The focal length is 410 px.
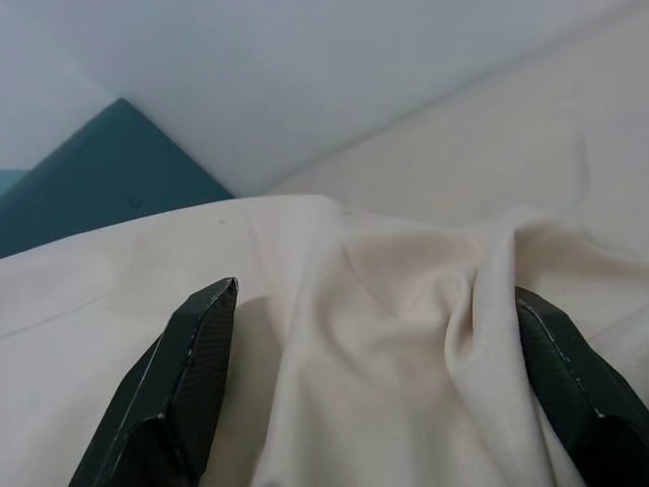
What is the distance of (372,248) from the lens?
0.115 meters

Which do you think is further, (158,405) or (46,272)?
(46,272)

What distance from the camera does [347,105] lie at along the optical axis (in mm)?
885

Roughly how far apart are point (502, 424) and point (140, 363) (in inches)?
2.74

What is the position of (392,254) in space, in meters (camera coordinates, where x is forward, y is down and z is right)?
(0.114, 0.004, 0.019)

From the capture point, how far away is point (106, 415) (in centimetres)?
6.8

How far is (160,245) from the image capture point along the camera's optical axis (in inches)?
5.43

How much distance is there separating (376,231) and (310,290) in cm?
2.8

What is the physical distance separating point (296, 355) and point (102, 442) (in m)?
0.040

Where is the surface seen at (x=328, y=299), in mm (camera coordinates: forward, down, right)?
(104, 15, 1)

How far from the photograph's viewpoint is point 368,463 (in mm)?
77

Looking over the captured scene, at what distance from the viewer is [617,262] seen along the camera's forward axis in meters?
0.111

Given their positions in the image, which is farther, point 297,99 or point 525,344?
point 297,99

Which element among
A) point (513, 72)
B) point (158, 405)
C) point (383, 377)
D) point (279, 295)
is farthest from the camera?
point (513, 72)

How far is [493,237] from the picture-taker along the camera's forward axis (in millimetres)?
114

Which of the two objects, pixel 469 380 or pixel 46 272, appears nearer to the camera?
pixel 469 380

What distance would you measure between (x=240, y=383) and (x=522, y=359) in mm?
63

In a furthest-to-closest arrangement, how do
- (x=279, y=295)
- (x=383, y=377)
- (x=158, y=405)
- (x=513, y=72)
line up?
(x=513, y=72) → (x=279, y=295) → (x=383, y=377) → (x=158, y=405)

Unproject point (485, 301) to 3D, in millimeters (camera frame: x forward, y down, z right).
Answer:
(96, 15, 38)

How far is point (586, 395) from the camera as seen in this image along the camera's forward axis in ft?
0.225

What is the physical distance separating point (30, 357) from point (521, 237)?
14.0 centimetres

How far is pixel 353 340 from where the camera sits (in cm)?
9.6
